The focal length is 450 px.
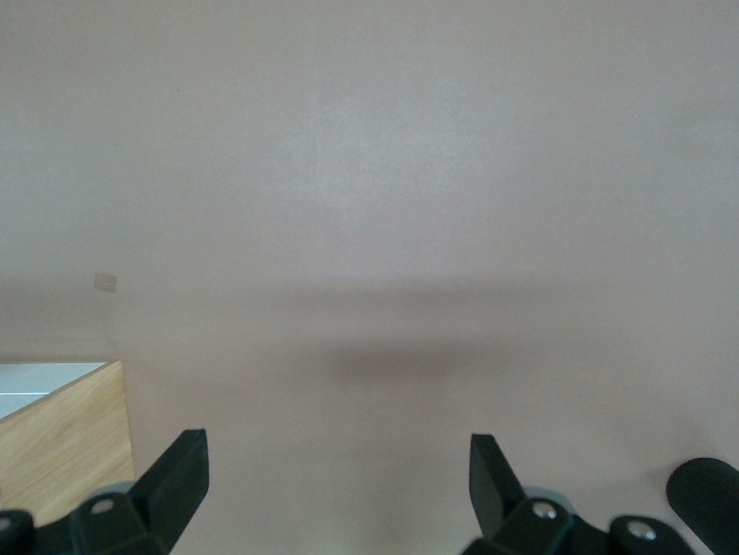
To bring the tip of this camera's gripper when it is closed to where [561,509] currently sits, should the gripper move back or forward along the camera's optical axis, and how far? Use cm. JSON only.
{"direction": "back", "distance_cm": 5.8}

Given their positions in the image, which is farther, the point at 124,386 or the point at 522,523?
the point at 124,386

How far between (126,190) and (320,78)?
0.278 m

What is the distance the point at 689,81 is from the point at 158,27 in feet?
2.058

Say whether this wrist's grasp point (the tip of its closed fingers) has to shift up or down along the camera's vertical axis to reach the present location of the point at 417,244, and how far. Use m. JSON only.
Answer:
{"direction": "up", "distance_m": 0.103}

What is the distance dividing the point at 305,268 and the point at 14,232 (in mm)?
380

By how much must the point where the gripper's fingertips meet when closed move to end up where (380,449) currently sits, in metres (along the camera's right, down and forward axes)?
(0.022, 0.167, 0.433)

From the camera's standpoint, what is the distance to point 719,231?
0.542m

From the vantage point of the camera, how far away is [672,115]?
52.2 centimetres

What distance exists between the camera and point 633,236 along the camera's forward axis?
0.545 metres

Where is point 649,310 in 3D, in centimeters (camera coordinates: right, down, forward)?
(34.9, 3.9, 55.9)

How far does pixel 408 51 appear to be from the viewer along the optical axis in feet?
1.704

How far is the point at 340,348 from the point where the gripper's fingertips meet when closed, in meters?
0.415

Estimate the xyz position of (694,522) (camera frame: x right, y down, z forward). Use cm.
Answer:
(40.5, 30.5, 55.7)

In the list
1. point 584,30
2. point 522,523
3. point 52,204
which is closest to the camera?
point 522,523

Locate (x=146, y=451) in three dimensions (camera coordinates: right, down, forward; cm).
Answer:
(-31.1, 23.6, 60.8)

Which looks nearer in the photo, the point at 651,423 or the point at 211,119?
the point at 211,119

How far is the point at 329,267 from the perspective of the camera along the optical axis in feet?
1.842

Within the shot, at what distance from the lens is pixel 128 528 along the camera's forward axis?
100 millimetres

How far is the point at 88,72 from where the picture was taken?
53.5cm

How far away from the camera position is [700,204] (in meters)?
0.538

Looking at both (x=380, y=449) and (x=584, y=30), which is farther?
(x=380, y=449)

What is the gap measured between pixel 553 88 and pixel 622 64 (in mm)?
83

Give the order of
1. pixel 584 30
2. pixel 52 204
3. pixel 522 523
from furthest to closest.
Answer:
pixel 52 204 > pixel 584 30 > pixel 522 523

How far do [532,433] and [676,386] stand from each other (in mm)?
193

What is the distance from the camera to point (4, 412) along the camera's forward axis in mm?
435

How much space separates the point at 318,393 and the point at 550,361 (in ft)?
0.996
